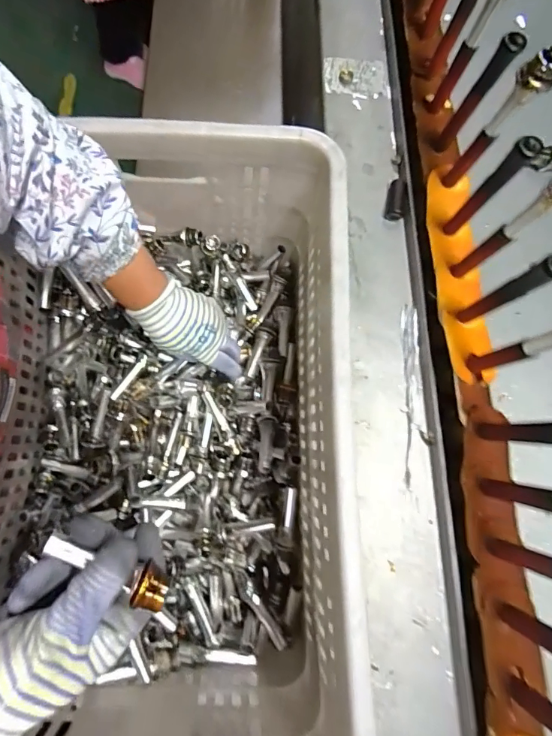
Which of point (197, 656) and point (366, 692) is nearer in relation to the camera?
point (366, 692)

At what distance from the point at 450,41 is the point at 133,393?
544 millimetres

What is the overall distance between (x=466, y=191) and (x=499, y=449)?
27.3cm

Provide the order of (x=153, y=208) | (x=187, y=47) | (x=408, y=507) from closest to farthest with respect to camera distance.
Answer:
(x=408, y=507), (x=153, y=208), (x=187, y=47)

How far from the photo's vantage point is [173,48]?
1.07 m

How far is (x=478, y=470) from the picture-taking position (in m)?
0.42

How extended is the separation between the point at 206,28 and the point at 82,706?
4.318 feet

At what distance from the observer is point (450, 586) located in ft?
1.42

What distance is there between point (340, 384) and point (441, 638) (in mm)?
255

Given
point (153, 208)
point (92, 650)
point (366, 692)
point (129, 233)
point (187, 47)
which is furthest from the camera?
point (187, 47)

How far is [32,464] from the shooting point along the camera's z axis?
48.9cm

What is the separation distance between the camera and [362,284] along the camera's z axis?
45.9 cm

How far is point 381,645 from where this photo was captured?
416mm

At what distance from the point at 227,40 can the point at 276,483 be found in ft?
3.58

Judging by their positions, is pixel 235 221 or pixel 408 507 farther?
pixel 235 221

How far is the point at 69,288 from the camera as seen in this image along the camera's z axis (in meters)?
0.49

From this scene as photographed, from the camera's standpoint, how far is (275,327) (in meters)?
0.56

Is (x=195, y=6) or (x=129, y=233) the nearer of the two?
(x=129, y=233)

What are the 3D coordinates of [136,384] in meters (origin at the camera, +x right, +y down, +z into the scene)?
(-0.165, 0.011, 0.495)

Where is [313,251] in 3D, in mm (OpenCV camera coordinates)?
(39, -130, 442)

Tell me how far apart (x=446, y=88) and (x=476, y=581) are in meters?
0.51

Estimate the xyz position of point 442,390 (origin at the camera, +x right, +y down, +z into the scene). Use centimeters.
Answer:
(18.2, 1.6, 48.9)

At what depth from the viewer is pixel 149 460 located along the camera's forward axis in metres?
0.50
